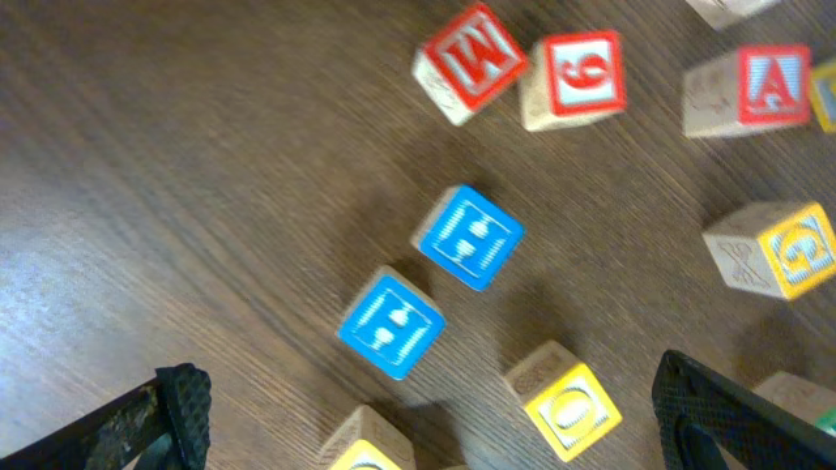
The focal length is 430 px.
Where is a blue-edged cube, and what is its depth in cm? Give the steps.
Position in the image: (393, 325)
Opposite edges: (358, 296), (425, 350)
Size in pixels = sqrt((425 - 358)^2 + (350 - 296)^2) = 86 px
Real size: about 3.3 cm
Distance from the camera = focal length * real size / size in pixels = 430 * 3.3 / 86 = 16.5 cm
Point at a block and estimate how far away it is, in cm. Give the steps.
Position in the image: (468, 235)
Opposite edges: (445, 268), (491, 203)
Size in pixels = sqrt((491 - 445)^2 + (268 - 203)^2) = 80 px
Real size: about 3.0 cm
Distance from the camera = focal length * real size / size in pixels = 430 * 3.0 / 80 = 16.1 cm
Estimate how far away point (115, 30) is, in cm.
17.1
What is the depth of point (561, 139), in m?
0.191
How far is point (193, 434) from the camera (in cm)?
8.4
